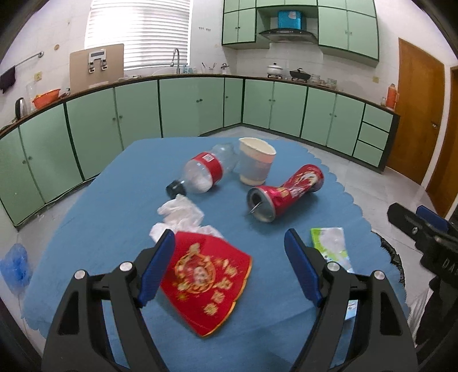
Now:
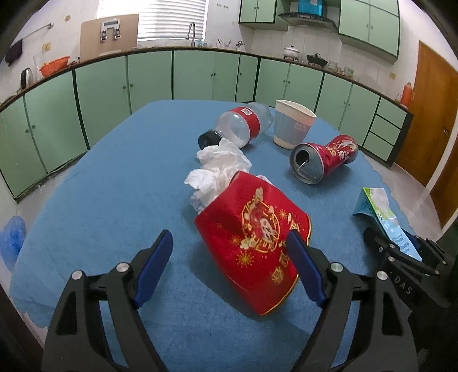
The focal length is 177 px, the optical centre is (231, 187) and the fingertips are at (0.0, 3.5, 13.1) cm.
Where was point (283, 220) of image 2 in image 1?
[218, 266]
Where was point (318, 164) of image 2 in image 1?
[269, 206]
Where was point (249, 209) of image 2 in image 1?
[183, 262]
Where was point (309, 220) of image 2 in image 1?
[250, 262]
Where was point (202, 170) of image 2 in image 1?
[161, 224]
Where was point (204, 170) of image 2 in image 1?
[163, 224]
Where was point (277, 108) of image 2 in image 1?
[241, 148]
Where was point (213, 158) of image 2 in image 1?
[171, 213]
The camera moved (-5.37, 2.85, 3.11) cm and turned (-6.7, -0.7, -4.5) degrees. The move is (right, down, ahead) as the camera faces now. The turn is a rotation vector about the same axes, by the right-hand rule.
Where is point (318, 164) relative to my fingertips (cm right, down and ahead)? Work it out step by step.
Same point in image 1: (269, 206)
Lens distortion: too large to triangulate
Depth by eye ≈ 18.8 cm
Right of the camera ≈ 10.2 cm
Down from the camera ≈ -2.7 cm
Offset = (right, down, depth) − fingertips = (10.2, -2.7, 18.8) − (0.0, 3.5, 13.1) = (10.2, -6.2, 5.7) cm
Between the fingers? no
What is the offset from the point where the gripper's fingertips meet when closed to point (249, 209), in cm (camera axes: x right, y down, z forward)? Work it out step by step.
Same point in image 1: (183, 262)
Lens distortion: too large to triangulate
Depth by eye ≈ 11.2 cm
Right of the camera = (x − centre x) × depth ÷ focal length = (249 − 231) × 11.2 ÷ 177 = 1.1 cm
Down from the camera = (y − centre y) × depth ÷ focal length = (209 − 187) × 11.2 ÷ 177 = 1.4 cm
Offset = (right, down, depth) − fingertips = (1.1, 1.4, 11.2) − (0.0, 3.5, 13.1) = (1.1, -2.1, -1.9) cm
Between the fingers? no
